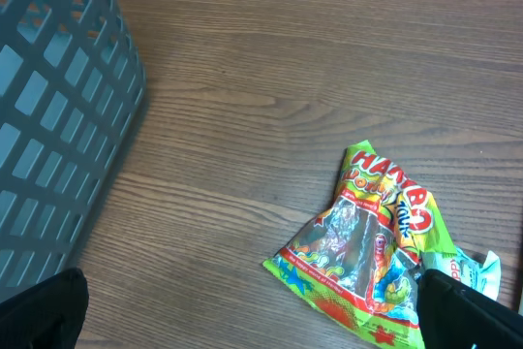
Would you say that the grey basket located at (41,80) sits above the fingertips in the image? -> Yes.
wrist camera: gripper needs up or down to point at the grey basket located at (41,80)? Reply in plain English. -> Should be up.
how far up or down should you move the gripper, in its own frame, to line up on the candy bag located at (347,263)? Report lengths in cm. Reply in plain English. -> You'd move 11 centimetres down.
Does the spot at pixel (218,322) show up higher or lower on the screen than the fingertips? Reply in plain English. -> The spot at pixel (218,322) is lower in the frame.
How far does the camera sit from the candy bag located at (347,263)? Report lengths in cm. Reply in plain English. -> It's 27 centimetres away.
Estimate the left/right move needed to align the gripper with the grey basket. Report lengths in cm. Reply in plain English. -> Something like 13 centimetres left.
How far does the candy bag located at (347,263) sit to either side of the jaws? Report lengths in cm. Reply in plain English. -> It comes to 8 centimetres right.
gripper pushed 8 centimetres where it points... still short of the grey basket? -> yes
